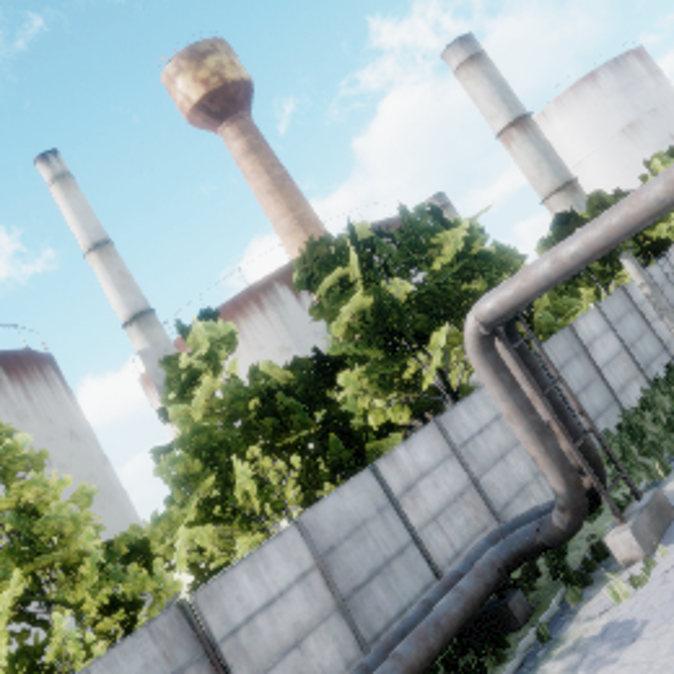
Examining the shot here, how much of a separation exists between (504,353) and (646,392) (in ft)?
47.7

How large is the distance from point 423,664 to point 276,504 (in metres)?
7.49

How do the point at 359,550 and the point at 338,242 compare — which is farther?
the point at 338,242

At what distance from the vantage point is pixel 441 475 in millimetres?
20887

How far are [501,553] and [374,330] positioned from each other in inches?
376

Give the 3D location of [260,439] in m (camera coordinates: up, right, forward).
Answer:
(-2.46, -1.88, 21.50)

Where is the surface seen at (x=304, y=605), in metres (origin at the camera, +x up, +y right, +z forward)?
(-5.00, -0.57, 16.59)

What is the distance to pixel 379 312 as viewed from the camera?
2352cm

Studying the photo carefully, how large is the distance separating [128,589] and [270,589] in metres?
3.05

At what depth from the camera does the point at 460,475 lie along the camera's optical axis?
69.9ft

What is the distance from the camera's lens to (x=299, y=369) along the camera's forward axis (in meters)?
27.0

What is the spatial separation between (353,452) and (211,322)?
28.3ft

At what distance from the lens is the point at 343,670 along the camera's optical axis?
16.6m

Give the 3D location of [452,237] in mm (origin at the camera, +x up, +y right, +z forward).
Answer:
(3148, 3572, 25050)

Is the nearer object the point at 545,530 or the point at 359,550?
the point at 545,530

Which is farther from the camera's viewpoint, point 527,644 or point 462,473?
point 462,473

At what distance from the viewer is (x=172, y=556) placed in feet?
67.4

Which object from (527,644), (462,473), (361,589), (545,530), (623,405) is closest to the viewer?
(527,644)

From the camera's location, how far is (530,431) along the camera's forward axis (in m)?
15.6

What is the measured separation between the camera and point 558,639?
14.1 metres

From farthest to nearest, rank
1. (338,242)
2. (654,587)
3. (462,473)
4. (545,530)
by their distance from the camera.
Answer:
(338,242)
(462,473)
(545,530)
(654,587)

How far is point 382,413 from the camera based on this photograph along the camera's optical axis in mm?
26536

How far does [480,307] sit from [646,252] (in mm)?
33246
